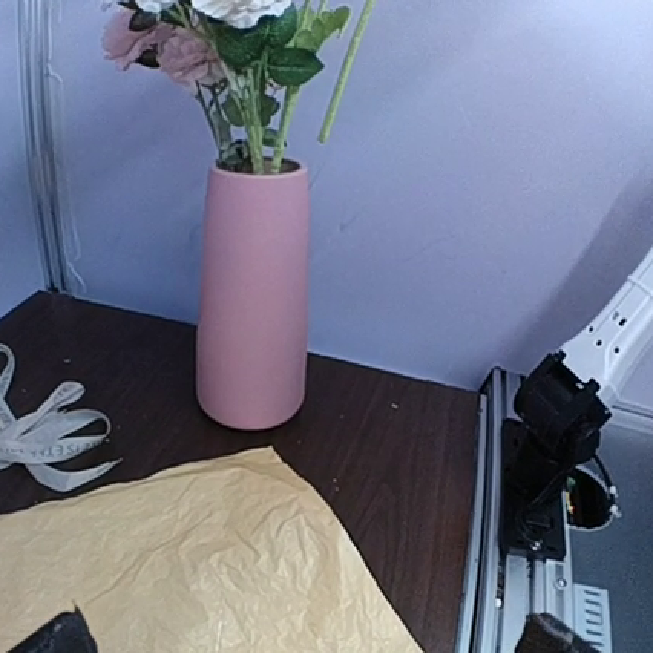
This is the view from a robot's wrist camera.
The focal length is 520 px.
If the pink vase at <252, 292> were moved to exactly where the flowers at <233, 39> is, would it look bigger in the photo? -> yes
A list sorted from nearest to farthest from the camera puts the pink vase at <252, 292> before the flowers at <233, 39>. Is that order wrong or correct? -> wrong
